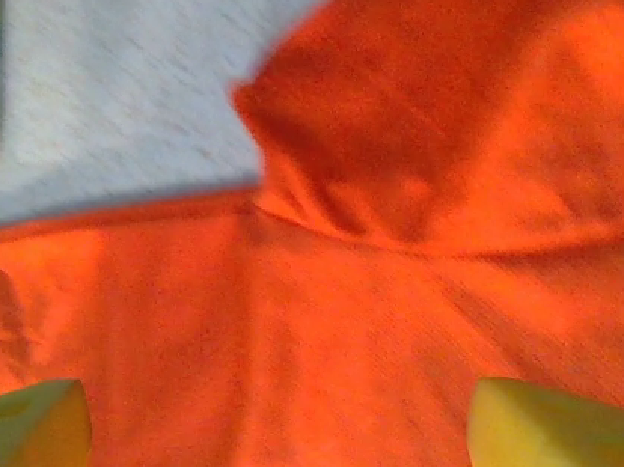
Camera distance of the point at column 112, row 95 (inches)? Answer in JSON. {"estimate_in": 12.5}
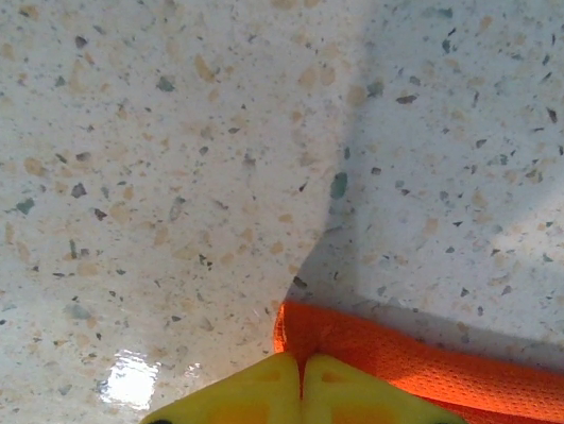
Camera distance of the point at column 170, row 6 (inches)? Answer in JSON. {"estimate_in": 2.9}
